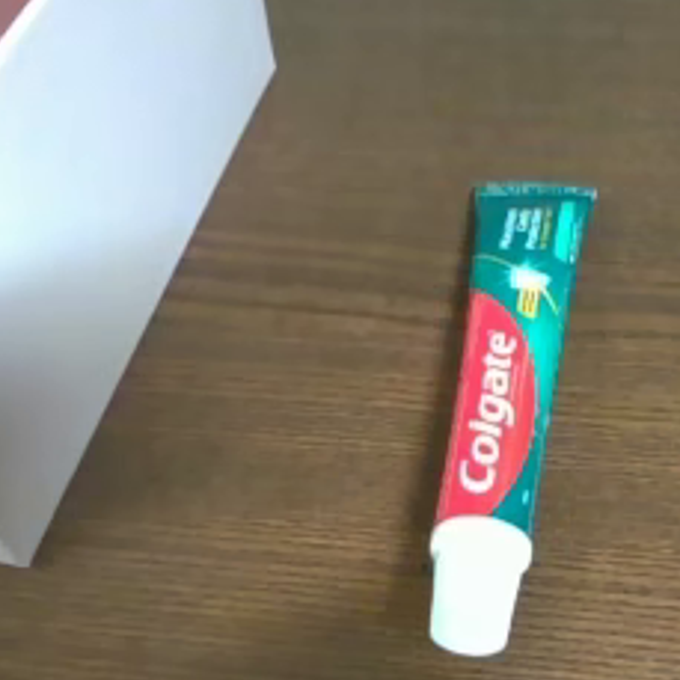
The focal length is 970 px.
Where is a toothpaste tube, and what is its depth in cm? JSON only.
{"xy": [530, 215], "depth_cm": 25.9}
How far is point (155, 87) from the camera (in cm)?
24.0
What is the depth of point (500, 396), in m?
0.219
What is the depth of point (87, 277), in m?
0.223
